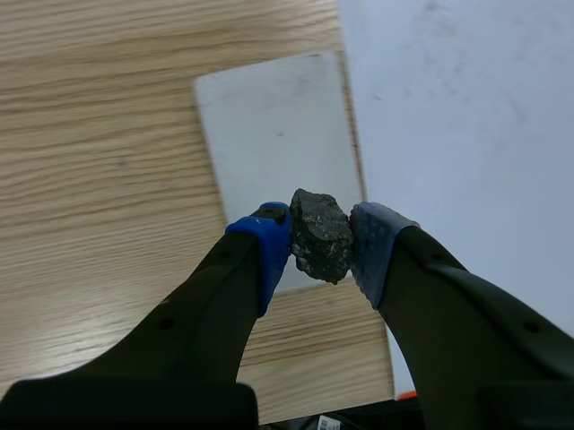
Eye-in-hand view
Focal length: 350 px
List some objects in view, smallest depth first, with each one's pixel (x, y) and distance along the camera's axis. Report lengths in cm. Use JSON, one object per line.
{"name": "white rectangular card", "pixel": [273, 129], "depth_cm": 16.0}
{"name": "large white board", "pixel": [464, 109], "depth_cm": 16.6}

